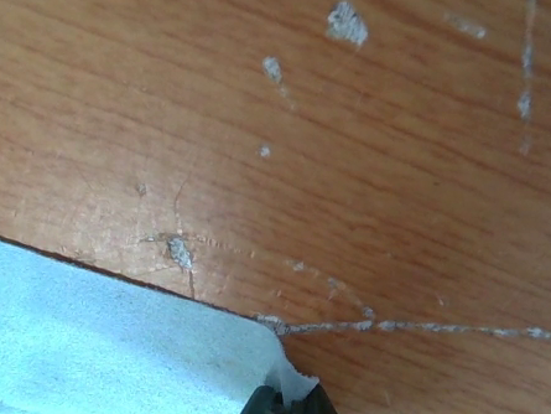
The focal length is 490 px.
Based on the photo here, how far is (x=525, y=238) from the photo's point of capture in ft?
0.250

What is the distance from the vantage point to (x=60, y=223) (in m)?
0.088

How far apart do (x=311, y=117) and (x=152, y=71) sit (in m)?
0.026

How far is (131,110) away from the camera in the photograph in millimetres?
79

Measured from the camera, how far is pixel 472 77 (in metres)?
0.070

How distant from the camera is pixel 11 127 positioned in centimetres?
8.3

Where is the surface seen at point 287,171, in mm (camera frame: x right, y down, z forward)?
(2, -6, 79)

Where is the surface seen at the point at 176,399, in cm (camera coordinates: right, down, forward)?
(-2.0, 3.9, 9.7)

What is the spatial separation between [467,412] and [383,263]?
0.035 meters

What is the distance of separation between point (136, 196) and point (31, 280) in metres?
0.029

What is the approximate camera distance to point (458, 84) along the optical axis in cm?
7.1

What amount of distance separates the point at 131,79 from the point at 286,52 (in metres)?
0.025

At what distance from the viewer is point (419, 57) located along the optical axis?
0.231ft

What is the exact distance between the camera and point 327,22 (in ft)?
0.232

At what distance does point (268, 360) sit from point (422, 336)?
29mm

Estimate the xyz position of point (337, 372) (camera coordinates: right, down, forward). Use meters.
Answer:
(0.012, 0.031, 0.090)

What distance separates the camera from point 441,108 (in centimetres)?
7.2

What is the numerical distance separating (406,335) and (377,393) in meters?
0.014
